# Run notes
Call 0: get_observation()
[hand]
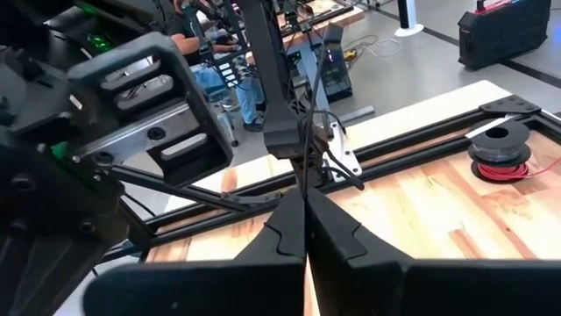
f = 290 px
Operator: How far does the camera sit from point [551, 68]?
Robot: 1.77 m
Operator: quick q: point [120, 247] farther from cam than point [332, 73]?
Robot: no
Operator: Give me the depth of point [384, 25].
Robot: 3.54 m
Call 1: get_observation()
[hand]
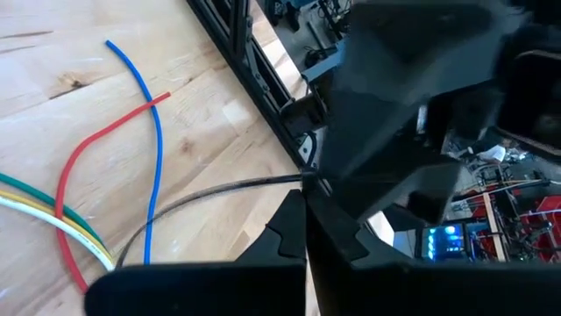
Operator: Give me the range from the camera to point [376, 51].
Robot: 0.12 m
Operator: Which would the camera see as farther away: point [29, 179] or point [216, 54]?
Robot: point [216, 54]
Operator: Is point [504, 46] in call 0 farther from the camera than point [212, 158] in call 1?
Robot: yes
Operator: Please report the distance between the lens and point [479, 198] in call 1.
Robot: 3.39 m
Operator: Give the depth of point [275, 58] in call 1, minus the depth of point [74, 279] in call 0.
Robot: 0.43 m
